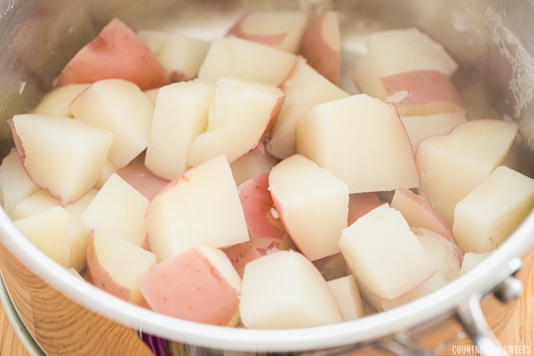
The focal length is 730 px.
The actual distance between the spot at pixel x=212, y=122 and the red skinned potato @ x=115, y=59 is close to 53 millimeters.
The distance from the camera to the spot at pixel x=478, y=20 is 288 millimeters.
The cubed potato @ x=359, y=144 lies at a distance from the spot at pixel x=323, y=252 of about 41 millimeters.
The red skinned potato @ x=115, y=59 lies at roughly 285 millimeters from the camera.
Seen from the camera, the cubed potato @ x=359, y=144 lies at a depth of 257 millimeters.
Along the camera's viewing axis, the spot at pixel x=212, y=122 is 263 millimeters out.
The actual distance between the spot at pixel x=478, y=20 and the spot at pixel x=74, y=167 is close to 166 millimeters.
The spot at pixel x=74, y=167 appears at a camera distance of 251 millimeters.
